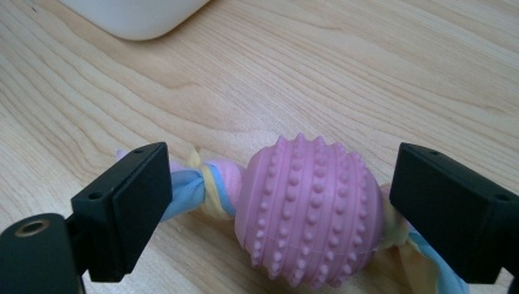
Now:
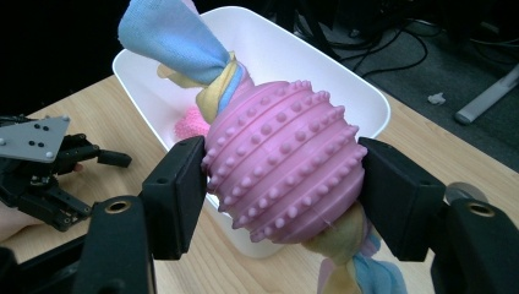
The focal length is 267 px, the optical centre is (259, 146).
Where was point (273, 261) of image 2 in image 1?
[176, 48]
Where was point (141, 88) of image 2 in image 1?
out of view
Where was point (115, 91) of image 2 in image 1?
out of view
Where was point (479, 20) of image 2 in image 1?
out of view
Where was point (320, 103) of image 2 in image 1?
moved
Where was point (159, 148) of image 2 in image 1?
out of view
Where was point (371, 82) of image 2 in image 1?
out of view
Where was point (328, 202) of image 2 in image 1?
moved
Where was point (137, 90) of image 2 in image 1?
out of view
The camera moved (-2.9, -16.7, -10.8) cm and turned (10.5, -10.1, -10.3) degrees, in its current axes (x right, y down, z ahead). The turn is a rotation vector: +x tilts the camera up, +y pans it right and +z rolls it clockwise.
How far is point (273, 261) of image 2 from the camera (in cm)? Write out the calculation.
Match in image 1: (176, 48)
Lens distortion: small
Without the rotation = (176, 48) rotated by (-10.5, 10.1, 10.3) degrees = (241, 95)
Parallax in y = 95 - 261 = -166 px
Pixels from centre = 95 - 146 = -51 px
Depth = (focal length * move down - pixels from centre * move ahead) / parallax = (267 * (-16.7) - (-51) * (-10.8)) / (-166) = (-4458.9 - 550.8) / (-166) = -5009.7 / (-166) = 30.2 cm
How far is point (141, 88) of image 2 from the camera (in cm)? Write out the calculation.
Match in image 1: out of view, so can't triangulate
Depth by eye: about 33.6 cm
